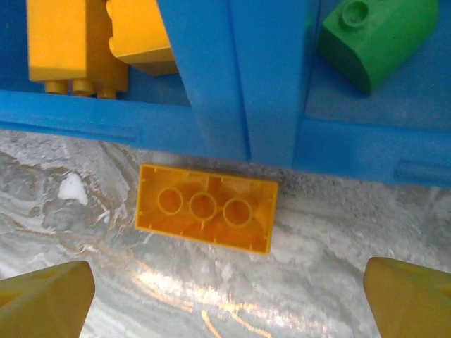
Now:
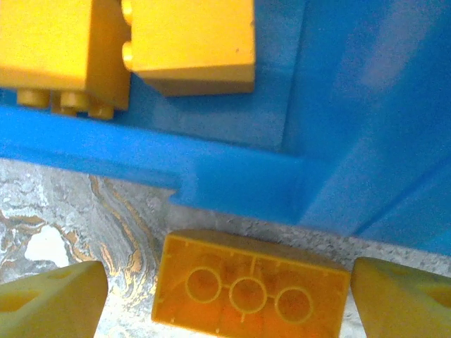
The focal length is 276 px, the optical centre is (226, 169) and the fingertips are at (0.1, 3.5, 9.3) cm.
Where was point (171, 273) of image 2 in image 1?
[147, 193]
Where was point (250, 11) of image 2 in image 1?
out of view
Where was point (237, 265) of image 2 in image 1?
[194, 184]
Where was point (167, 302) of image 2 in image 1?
[145, 214]
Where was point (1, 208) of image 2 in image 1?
[40, 162]
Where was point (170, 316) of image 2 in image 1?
[148, 224]
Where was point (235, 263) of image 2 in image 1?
[192, 183]
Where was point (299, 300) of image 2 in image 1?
[242, 208]
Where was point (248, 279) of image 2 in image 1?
[202, 194]
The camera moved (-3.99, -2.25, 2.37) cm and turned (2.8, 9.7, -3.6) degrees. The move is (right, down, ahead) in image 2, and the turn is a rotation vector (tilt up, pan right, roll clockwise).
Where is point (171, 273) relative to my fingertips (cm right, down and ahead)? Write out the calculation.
Same point in image 1: (147, 193)
Lens distortion: small
Corrected for the turn = (147, 193) rotated by (-2.8, -9.7, 3.6) degrees = (91, 202)
Disparity in x = 91 - 171 = -80 px
Pixels from centre = 91 - 226 = -135 px
Depth = (focal length * move right - pixels from centre * move ahead) / disparity = (276 * (-3.99) - (-135) * 2.37) / (-80) = (-1101.24 - (-319.95)) / (-80) = -781.29 / (-80) = 9.8 cm
Right of the camera = (x - centre x) * depth / focal length = (171 - 226) * 9.8 / 276 = -2.0 cm
Down from the camera = (y - centre y) * depth / focal length = (273 - 169) * 9.8 / 276 = 3.7 cm
Offset = (right, down, depth) - fingertips = (-2.0, 3.7, 9.8) - (0.1, 3.5, 9.3) = (-2.1, 0.2, 0.5) cm
Would closing now pinch that exact spot? maybe
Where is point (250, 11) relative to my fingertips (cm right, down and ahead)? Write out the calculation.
Same point in image 1: out of view, so can't triangulate
Depth ~ 8.2 cm
Right of the camera = (x - centre x) * depth / focal length = (250 - 226) * 8.2 / 276 = 0.7 cm
Down from the camera = (y - centre y) * depth / focal length = (11 - 169) * 8.2 / 276 = -4.7 cm
Offset = (right, down, depth) - fingertips = (0.7, -4.7, 8.2) - (0.1, 3.5, 9.3) = (0.6, -8.2, -1.1) cm
Would closing now pinch that exact spot? no
